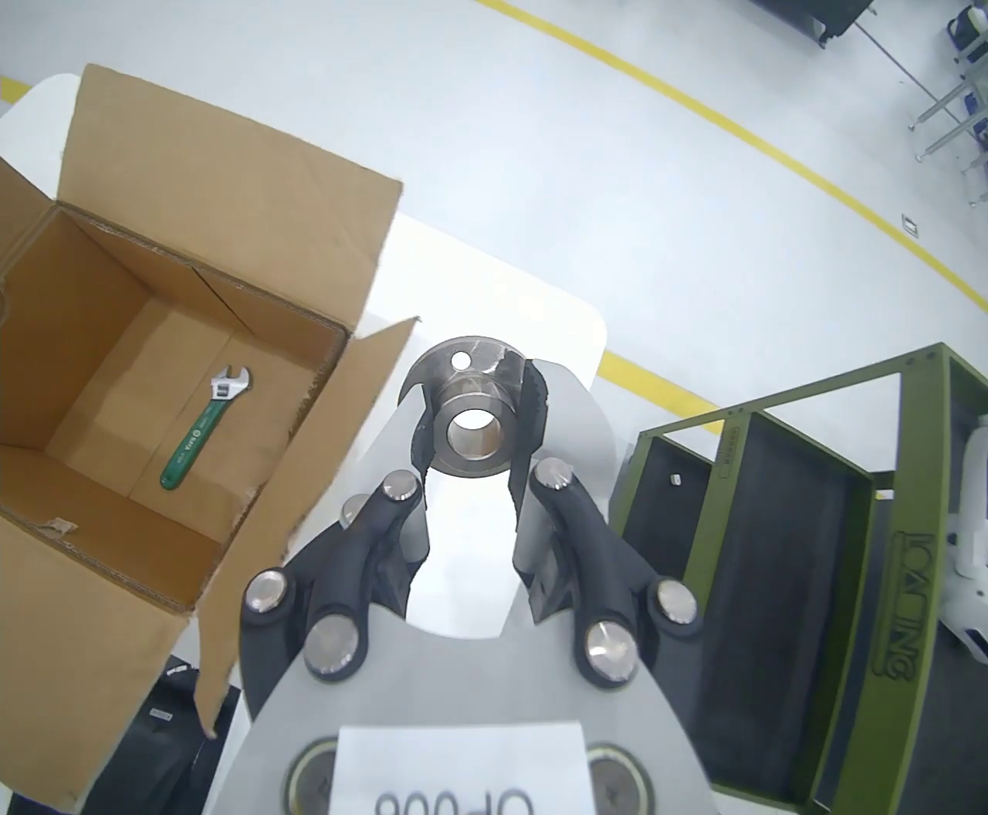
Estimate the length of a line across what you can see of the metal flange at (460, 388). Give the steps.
Physical size ≈ 5.0 cm
Opposite edges: (450, 474), (467, 337)
Apparent size = √((467 - 450)² + (474 - 337)²) = 138 px
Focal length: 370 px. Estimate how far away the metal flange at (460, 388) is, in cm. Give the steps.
Depth = focal length · physical size / apparent size = 370 · 5.0 / 138 = 13.4 cm
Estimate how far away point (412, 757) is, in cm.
4.4
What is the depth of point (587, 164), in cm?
154.5
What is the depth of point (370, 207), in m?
0.283
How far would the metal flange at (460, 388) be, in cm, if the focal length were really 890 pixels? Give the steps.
Depth = focal length · physical size / apparent size = 890 · 5.0 / 138 = 32.2 cm
